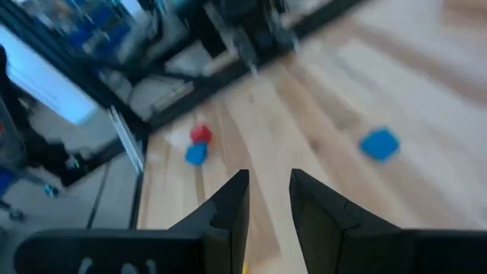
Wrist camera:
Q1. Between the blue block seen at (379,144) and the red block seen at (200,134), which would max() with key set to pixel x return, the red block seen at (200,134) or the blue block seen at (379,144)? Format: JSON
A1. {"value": "the blue block"}

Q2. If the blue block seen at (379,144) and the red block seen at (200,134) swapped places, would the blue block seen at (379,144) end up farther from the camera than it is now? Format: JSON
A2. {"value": "yes"}

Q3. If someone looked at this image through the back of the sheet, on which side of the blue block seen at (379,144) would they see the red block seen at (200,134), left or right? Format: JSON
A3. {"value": "right"}

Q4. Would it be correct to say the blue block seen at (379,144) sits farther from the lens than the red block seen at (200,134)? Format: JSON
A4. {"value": "no"}

